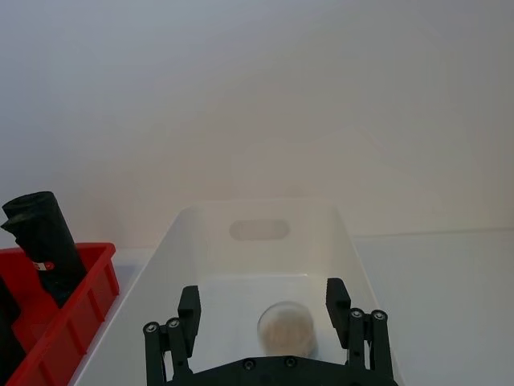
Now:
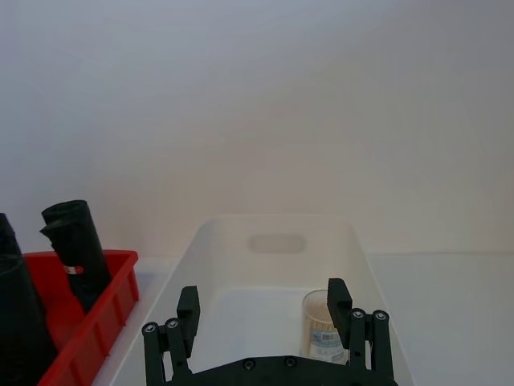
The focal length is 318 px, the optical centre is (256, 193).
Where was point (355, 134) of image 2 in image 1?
[337, 114]
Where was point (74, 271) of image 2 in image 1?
[44, 267]
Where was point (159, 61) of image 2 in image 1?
[127, 39]
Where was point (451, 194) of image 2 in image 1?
[436, 173]
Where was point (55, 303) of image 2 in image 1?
[29, 301]
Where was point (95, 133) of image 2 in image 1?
[62, 119]
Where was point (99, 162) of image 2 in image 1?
[69, 151]
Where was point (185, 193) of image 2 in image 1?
[163, 181]
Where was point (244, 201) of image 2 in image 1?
[225, 187]
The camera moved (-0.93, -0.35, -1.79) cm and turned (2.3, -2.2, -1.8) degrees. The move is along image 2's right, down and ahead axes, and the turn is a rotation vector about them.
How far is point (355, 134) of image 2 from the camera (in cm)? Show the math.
In image 1: (337, 114)
Lens distortion: small
Without the rotation = (337, 114) rotated by (-2.3, 2.2, 1.8) degrees = (352, 129)
Parallax in y = 129 - 134 = -5 px, too small to triangulate
Estimated depth ~ 45.4 cm
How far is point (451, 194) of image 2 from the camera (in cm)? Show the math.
In image 1: (436, 173)
Lens distortion: small
Without the rotation = (436, 173) rotated by (-2.3, 2.2, 1.8) degrees = (453, 191)
Parallax in y = 191 - 194 = -3 px, too small to triangulate
Estimated depth ~ 48.1 cm
